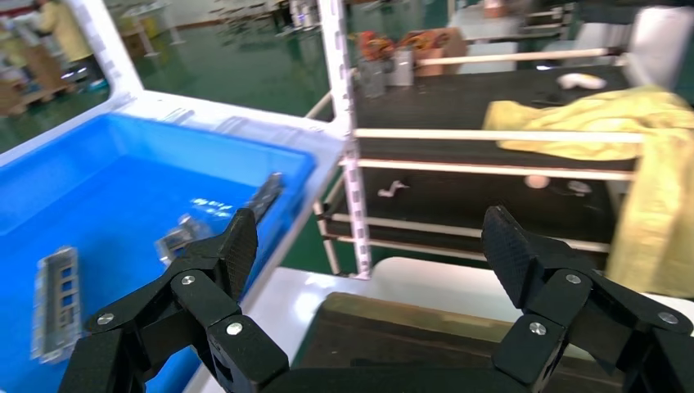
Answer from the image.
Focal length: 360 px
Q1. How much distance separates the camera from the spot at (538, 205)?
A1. About 149.9cm

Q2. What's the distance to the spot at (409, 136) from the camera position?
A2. About 110.4cm

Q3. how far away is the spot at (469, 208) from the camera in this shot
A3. About 149.7cm

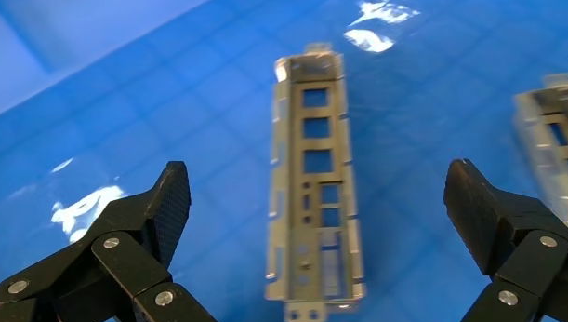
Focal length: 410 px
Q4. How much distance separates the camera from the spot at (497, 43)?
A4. About 23.9cm

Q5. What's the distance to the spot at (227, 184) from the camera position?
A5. About 20.8cm

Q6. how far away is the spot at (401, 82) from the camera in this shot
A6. About 23.2cm

